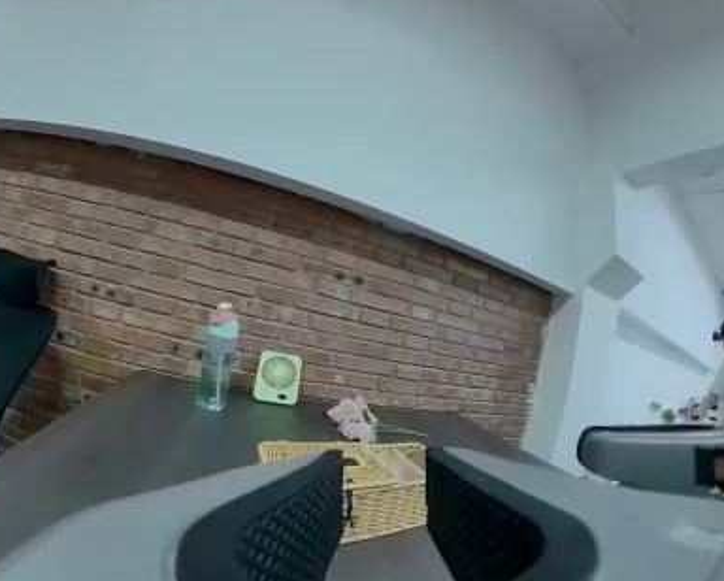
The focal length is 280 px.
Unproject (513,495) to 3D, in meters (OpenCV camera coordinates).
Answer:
(0.042, 0.059, 0.062)

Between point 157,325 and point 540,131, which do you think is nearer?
point 157,325

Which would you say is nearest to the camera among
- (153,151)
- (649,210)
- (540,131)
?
(153,151)

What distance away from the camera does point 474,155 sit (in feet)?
3.470

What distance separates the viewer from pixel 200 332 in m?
0.864

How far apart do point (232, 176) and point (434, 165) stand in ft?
2.342

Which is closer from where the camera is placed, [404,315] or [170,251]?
[170,251]

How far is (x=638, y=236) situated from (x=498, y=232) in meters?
0.979

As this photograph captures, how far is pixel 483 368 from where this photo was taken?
1.185 m

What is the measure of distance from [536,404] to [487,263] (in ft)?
2.704

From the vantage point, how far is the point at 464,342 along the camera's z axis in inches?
45.54

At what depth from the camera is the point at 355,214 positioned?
1041 mm

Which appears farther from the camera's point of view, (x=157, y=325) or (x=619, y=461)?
(x=157, y=325)

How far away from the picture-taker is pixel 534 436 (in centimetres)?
120.0

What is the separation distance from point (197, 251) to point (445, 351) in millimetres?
996

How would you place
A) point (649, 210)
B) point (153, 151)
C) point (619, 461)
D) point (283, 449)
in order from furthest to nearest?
point (649, 210), point (153, 151), point (283, 449), point (619, 461)

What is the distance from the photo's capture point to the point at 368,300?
3.414ft

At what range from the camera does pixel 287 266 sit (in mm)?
961

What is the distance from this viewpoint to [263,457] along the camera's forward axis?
1.103 ft

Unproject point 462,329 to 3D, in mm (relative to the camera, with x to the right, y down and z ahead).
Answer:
(431, 164, 1159)

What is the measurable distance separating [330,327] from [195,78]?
95.8 centimetres

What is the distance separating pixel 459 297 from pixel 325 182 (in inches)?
27.69

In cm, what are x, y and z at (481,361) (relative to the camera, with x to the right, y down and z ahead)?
(53.8, 31.8, 118.3)
